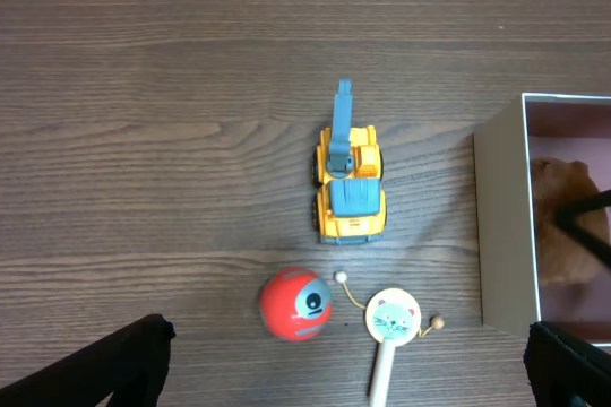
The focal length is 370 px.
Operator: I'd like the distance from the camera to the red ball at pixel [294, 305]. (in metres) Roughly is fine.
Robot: 0.28 m.
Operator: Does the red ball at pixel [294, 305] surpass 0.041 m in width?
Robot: Yes.
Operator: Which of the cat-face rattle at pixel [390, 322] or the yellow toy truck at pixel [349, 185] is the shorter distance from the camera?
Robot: The yellow toy truck.
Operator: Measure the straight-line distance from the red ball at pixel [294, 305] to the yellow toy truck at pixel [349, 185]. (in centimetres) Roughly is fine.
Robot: 10 cm.
